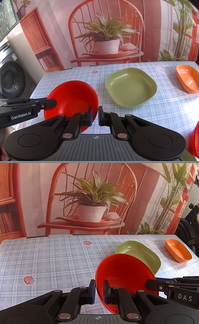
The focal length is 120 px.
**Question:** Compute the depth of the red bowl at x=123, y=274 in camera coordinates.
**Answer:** I'd say 0.195 m.

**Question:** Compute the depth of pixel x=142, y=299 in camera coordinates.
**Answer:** I'd say 0.073 m.

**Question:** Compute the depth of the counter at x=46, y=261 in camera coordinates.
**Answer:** I'd say 0.299 m.

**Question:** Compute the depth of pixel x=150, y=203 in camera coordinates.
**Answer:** I'd say 0.603 m.

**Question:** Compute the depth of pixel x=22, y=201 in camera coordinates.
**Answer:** I'd say 0.414 m.

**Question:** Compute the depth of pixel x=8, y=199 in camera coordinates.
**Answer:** I'd say 0.376 m.

